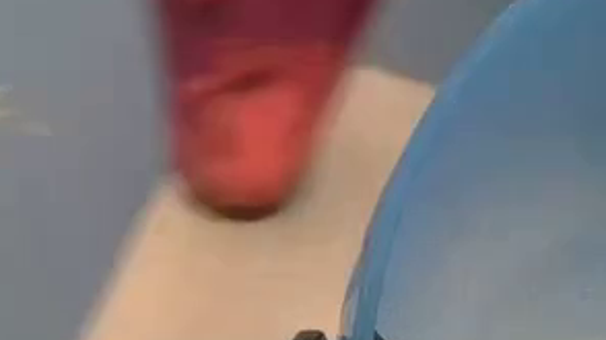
The depth of the spot at (157,293) is 26.9 centimetres.
Measured from the camera, the spot at (149,120) is 32.3 centimetres away.
Comparing the spot at (337,66) with the spot at (293,225), the object at greater depth is the spot at (293,225).
The depth of the spot at (473,21) exceeds that of the spot at (316,308) by 12.5 centimetres.
